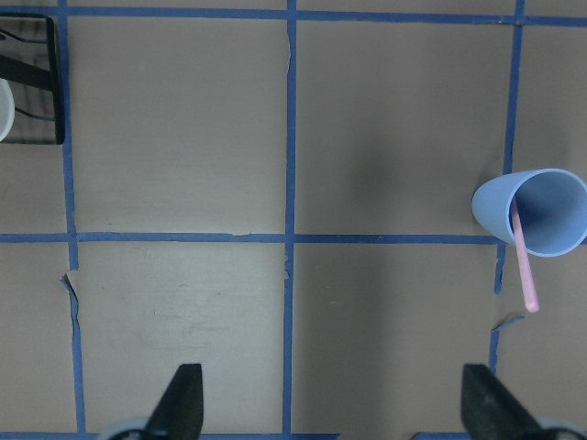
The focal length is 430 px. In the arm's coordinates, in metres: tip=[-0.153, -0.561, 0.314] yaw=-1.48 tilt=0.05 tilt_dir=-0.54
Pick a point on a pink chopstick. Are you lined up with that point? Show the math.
Pink chopstick: at (530, 298)
Spot straight below the gripper: (300, 252)
Offset right in the image ≈ 0.191 m
Offset up in the image ≈ -0.025 m
Image right, in the arm's axes = (cos(yaw), sin(yaw)) = (cos(-1.48), sin(-1.48)) = (0.091, -0.996)
Image up, in the arm's axes = (-sin(yaw), cos(yaw)) = (0.996, 0.091)
Move = offset right × image right + offset up × image up = 0.191 × (0.091, -0.996) + (-0.025) × (0.996, 0.091) = (-0.008, -0.193) m
Target = tip + move = (-0.153, -0.561) + (-0.008, -0.193) = (-0.161, -0.754) m
Length of the move = √((-0.008)² + (-0.193)²) = 0.193 m
Lined up (within 0.02 m)? 0.193 ≥ 0.02, so no
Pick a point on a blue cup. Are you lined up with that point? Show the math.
Blue cup: at (551, 194)
Spot straight below the gripper: (300, 252)
Offset right in the image ≈ 0.252 m
Offset up in the image ≈ 0.061 m
Image right, in the arm's axes = (cos(yaw), sin(yaw)) = (cos(-1.48), sin(-1.48)) = (0.091, -0.996)
Image up, in the arm's axes = (-sin(yaw), cos(yaw)) = (0.996, 0.091)
Move = offset right × image right + offset up × image up = 0.252 × (0.091, -0.996) + 0.061 × (0.996, 0.091) = (0.084, -0.245) m
Target = tip + move = (-0.153, -0.561) + (0.084, -0.245) = (-0.069, -0.806) m
Length of the move = √(0.084² + (-0.245)²) = 0.259 m
Lined up (within 0.02 m)? 0.259 ≥ 0.02, so no
